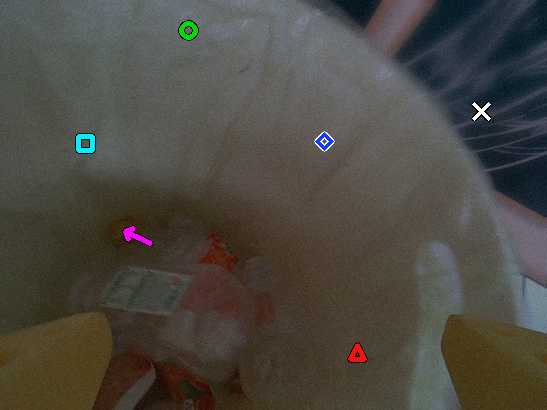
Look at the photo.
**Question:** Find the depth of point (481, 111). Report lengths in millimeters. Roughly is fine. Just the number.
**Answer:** 370

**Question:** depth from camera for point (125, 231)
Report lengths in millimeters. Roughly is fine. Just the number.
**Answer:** 340

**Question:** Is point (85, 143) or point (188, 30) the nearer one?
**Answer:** point (188, 30)

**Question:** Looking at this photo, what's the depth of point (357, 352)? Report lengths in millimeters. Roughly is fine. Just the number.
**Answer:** 213

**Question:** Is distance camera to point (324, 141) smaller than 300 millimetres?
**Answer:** yep

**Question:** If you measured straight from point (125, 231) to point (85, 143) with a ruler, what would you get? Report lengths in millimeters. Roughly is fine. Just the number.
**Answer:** 143

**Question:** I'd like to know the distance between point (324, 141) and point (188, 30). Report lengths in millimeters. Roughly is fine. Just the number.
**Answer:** 104

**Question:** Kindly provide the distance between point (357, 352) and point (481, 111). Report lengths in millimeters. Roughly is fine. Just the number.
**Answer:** 309

